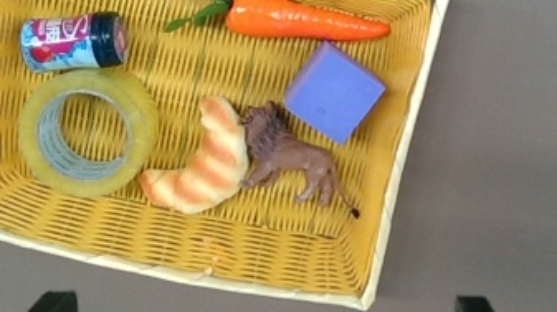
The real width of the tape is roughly 0.116 m.
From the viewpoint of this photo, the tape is 0.561 m away.
